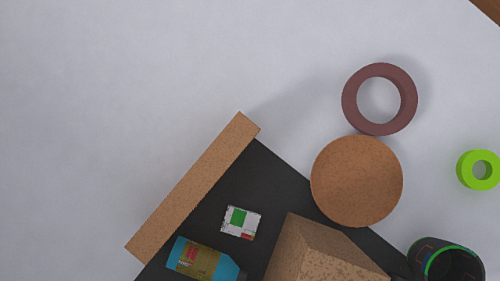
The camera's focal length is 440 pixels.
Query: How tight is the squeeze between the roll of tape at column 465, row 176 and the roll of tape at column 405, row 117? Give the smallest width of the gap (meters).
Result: ~0.102 meters.
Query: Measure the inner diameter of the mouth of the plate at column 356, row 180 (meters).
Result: ~0.140 meters.
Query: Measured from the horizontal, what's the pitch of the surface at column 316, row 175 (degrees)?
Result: ~27°.
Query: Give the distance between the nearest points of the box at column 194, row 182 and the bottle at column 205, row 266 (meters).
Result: ~0.009 meters.
